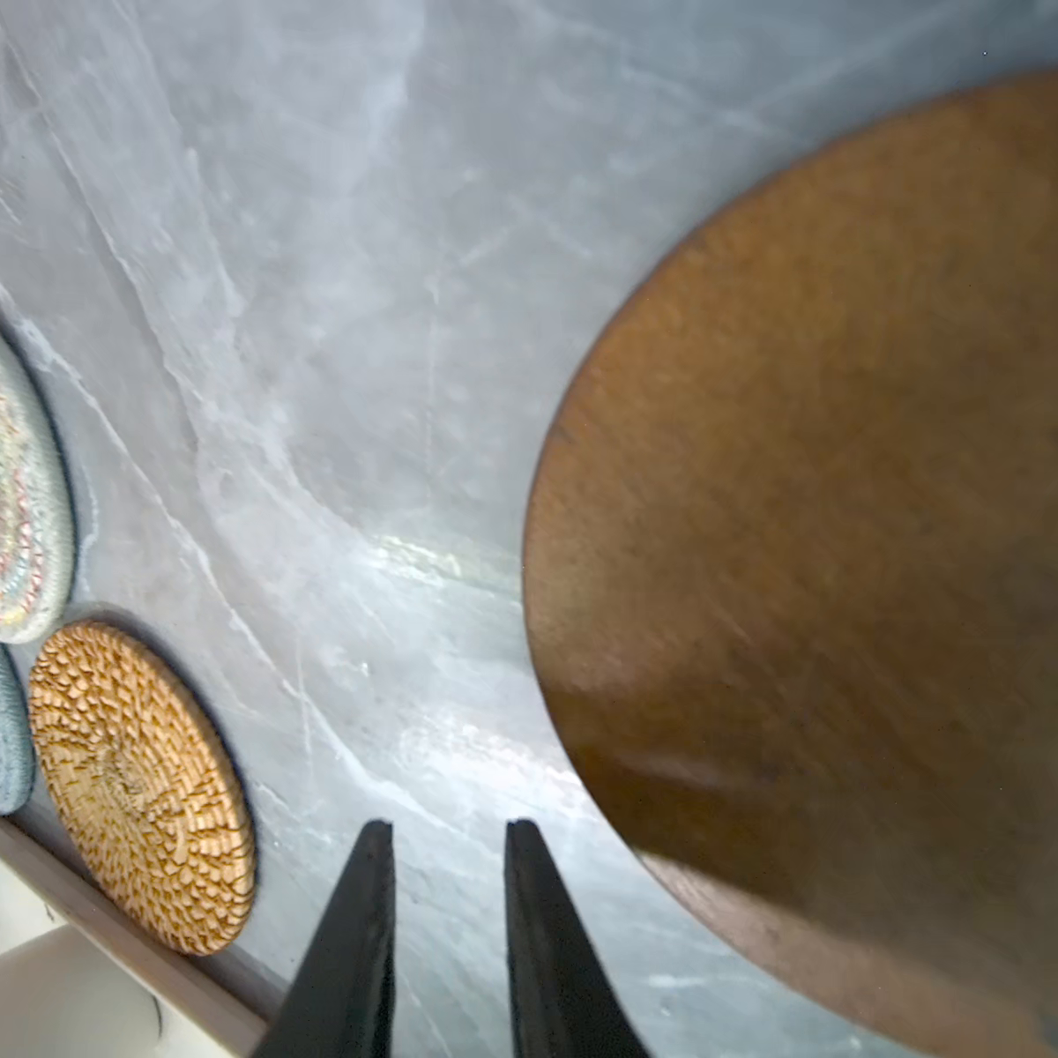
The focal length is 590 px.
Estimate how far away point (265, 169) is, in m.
0.115
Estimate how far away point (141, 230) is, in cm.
13.6
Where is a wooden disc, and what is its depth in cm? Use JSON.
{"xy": [929, 516], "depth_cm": 6.8}
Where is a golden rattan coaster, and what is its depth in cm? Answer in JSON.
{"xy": [136, 762], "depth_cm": 18.3}
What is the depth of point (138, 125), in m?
0.129
